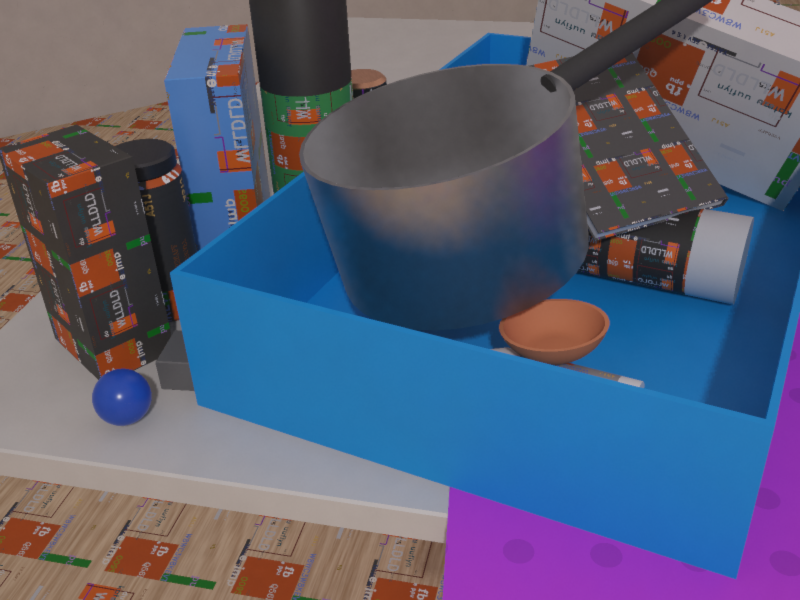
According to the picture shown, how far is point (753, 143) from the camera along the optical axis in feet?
2.821

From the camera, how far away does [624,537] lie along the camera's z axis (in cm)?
55.6

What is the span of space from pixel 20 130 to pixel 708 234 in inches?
102.30

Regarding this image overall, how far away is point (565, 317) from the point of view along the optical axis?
66.4 cm

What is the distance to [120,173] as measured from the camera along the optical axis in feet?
2.143

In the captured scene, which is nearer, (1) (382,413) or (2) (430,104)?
(1) (382,413)

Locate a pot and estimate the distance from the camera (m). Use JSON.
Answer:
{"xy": [476, 218], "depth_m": 0.572}

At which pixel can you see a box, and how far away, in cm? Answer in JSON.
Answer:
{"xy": [89, 247], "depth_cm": 65.9}

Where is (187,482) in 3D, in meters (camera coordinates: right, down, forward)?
(-0.150, 0.129, 0.627)

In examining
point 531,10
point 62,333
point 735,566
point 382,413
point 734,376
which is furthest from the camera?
point 531,10

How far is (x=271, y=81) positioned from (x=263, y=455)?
0.358m

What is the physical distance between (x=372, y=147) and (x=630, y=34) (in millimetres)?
218

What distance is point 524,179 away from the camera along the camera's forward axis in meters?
0.571

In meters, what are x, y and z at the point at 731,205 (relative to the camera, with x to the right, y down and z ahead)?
(0.344, -0.098, 0.924)

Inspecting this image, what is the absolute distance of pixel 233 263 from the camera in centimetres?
68.3

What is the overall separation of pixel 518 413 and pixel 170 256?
35.4 cm

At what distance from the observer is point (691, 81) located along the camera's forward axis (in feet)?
2.756

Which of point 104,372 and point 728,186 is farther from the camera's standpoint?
point 728,186

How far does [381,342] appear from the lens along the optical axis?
0.565 metres
